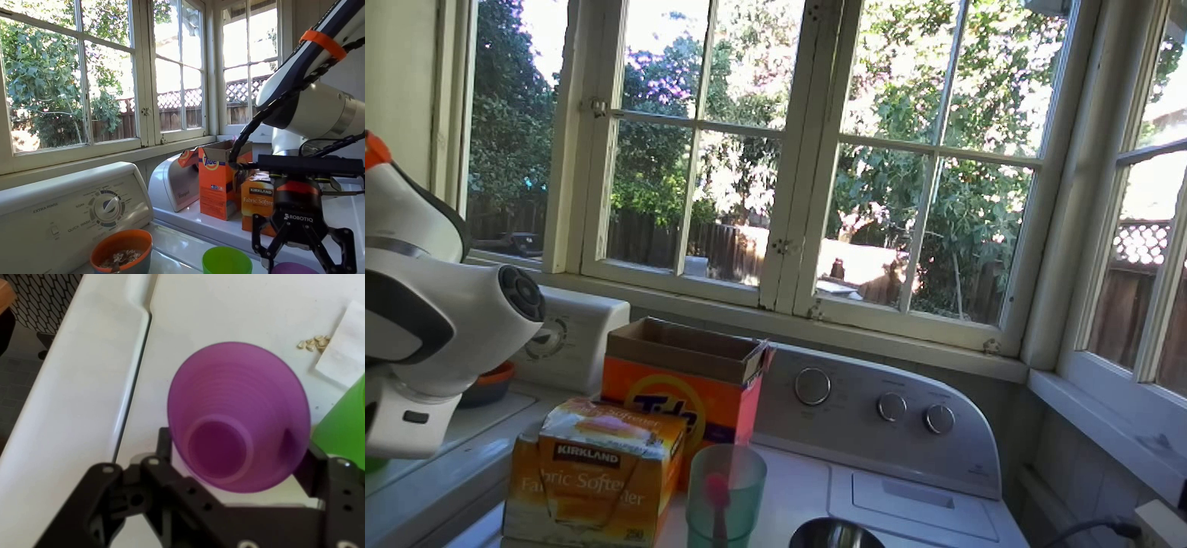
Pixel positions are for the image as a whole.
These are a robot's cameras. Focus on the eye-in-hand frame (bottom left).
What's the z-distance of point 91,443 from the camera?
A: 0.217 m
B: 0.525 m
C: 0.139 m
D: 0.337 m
A
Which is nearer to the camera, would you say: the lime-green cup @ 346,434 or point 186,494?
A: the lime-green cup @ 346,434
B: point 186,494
B
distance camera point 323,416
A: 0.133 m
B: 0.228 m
B
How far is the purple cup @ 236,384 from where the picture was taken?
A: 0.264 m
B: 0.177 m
B
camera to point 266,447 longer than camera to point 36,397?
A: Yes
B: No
B
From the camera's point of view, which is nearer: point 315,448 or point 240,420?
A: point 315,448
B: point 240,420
A
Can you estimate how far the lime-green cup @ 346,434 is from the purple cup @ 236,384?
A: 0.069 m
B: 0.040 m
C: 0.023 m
A
